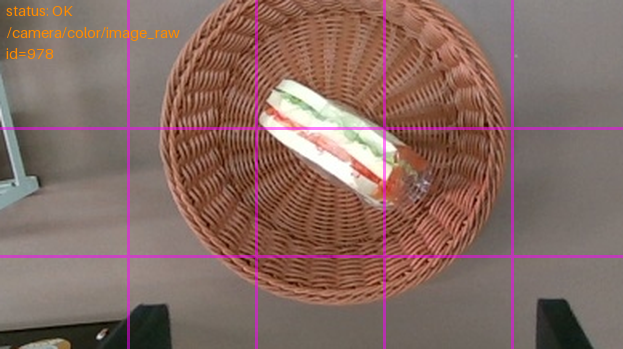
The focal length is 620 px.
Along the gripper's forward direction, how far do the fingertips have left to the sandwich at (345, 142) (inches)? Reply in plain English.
That'd be 12.6 in.

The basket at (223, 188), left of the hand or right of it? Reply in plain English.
Left!

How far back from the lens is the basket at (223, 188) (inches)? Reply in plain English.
Close to 22.5 in.

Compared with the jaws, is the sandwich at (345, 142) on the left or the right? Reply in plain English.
Easy: left.

